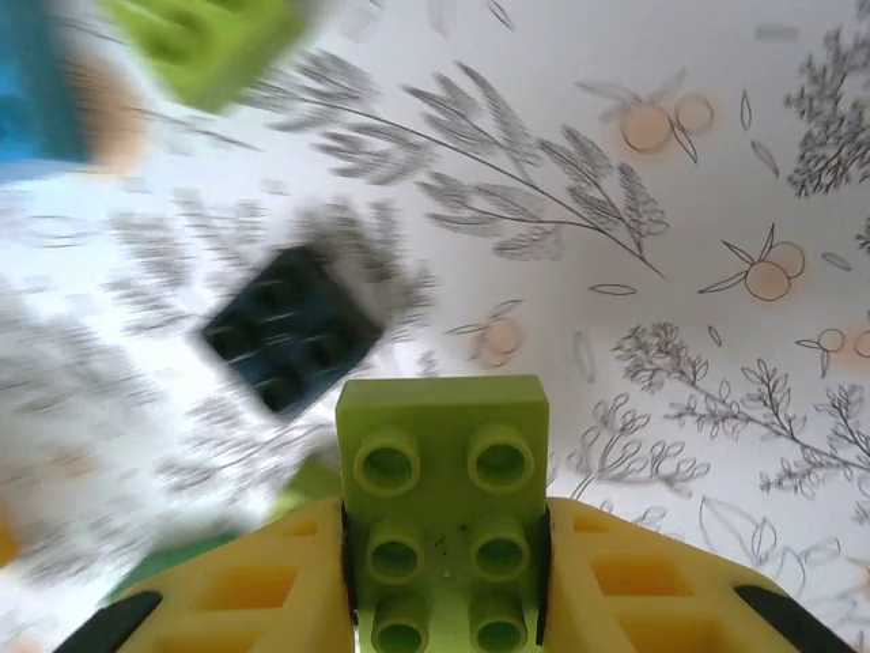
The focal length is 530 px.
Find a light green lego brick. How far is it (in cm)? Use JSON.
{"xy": [442, 455], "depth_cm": 7.9}
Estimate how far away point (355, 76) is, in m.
0.13
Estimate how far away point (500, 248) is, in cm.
13.3
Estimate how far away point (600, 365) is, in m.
0.14
